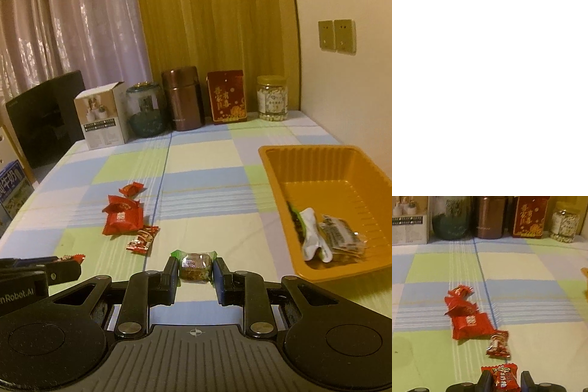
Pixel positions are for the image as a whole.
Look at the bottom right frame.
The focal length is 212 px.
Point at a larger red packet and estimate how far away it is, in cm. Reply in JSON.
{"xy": [471, 326], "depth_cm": 32.4}
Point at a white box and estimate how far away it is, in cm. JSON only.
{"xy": [408, 213], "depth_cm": 48.9}
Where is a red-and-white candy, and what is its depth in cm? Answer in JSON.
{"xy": [498, 344], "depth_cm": 31.6}
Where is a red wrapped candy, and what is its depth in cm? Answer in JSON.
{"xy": [505, 379], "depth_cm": 14.1}
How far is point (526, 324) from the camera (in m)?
0.375
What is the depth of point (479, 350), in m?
0.320
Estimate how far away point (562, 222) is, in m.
0.664
